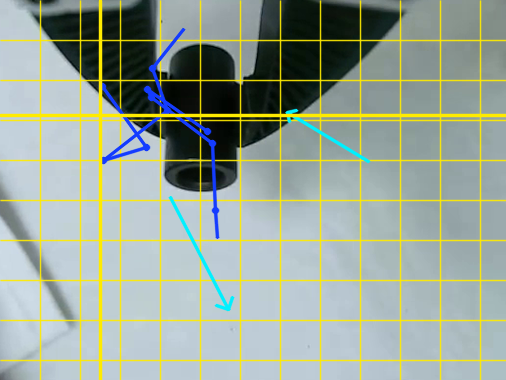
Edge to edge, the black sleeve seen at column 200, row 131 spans 2.2 centimeters.
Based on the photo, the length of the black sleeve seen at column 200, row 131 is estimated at 4.3 centimeters.
